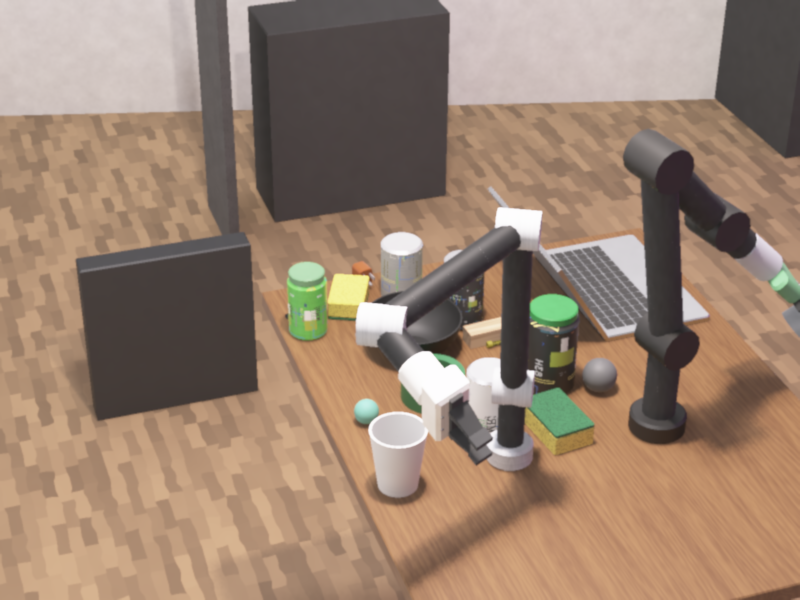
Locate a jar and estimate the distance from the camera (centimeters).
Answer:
(553, 342), 253.4 centimeters

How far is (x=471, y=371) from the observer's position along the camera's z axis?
246.9 cm

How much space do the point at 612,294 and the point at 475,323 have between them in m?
0.278

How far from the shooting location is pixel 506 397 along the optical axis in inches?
93.32

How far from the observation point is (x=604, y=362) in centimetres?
258.7

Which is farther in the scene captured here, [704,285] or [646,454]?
[704,285]

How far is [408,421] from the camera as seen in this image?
238.8 cm

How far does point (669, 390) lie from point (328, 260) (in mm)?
2391

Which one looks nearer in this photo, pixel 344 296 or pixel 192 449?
pixel 344 296

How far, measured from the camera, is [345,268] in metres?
4.714

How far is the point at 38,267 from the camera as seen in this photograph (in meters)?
4.707

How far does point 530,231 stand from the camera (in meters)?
2.147

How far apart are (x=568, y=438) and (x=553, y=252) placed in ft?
1.931

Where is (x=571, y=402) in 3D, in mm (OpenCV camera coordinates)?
(272, 163, 2521)

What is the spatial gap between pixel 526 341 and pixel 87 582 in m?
1.646

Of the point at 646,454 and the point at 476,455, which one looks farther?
the point at 646,454

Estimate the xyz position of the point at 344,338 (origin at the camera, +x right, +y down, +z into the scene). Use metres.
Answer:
(-0.096, 0.066, 2.741)

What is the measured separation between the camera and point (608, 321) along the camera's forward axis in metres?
2.768

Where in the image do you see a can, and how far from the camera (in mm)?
(400, 262), 2782 mm
